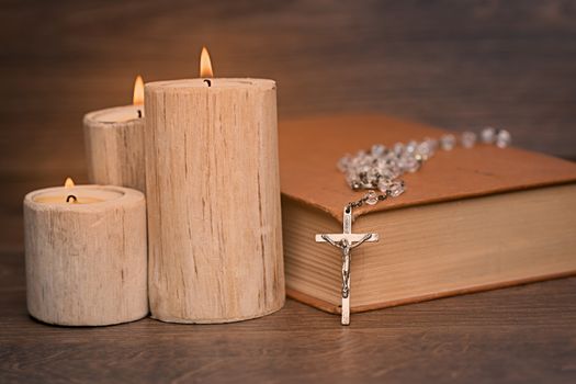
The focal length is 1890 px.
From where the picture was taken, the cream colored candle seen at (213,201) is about 0.770 m away.
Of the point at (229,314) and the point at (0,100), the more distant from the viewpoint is the point at (0,100).
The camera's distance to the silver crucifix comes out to 0.775 m.
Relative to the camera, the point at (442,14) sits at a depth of 1.134 m.
